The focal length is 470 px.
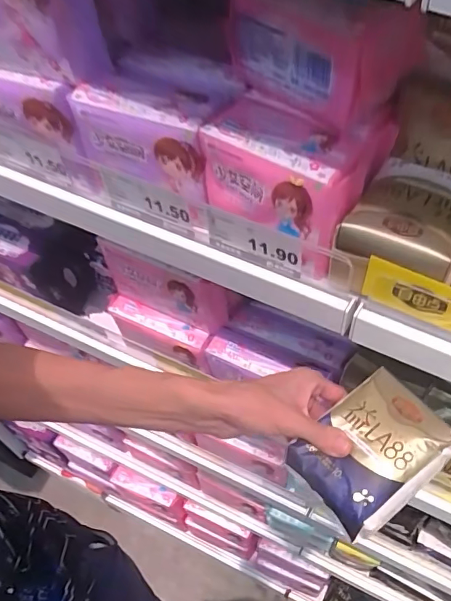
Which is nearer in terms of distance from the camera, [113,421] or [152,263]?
[113,421]

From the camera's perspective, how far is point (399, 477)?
0.319m

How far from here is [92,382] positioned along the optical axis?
0.408m

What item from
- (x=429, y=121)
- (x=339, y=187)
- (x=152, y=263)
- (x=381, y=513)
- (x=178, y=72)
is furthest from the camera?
(x=152, y=263)

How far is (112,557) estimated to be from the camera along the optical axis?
1.773 ft

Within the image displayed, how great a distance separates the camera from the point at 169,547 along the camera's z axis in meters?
1.264

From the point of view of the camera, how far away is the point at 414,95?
41.0 centimetres

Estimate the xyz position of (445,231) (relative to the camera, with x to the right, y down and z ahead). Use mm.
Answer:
(160, -43, 346)

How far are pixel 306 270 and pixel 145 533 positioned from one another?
3.866ft

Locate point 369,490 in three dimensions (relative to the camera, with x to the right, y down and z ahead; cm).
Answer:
(10.9, 14.4, 31.6)

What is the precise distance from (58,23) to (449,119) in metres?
0.296

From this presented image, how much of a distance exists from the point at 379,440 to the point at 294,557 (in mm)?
741

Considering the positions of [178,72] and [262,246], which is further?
[178,72]

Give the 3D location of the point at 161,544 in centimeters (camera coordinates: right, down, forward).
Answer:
(-19.4, 73.0, 127.3)

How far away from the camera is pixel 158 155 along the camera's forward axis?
0.442m

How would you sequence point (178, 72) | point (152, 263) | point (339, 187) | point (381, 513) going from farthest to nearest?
point (152, 263) > point (178, 72) > point (339, 187) > point (381, 513)

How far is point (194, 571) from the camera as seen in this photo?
3.975ft

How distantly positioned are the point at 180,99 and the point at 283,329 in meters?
0.258

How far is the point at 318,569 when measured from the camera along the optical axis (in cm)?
88.9

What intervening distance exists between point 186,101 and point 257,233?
0.367 ft

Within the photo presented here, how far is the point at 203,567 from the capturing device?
1216 millimetres

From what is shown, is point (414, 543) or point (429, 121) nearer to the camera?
point (429, 121)

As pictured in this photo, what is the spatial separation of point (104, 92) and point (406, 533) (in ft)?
2.059
